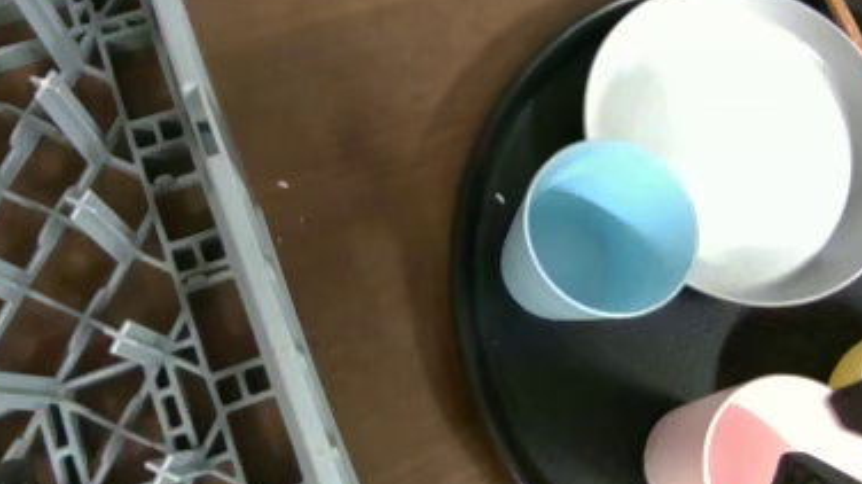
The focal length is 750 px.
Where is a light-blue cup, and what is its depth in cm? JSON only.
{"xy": [601, 237], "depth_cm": 36.9}
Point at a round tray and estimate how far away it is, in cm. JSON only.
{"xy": [576, 381], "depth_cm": 38.0}
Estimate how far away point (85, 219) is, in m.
0.294
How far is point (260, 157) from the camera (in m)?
0.396
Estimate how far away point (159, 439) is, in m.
0.344
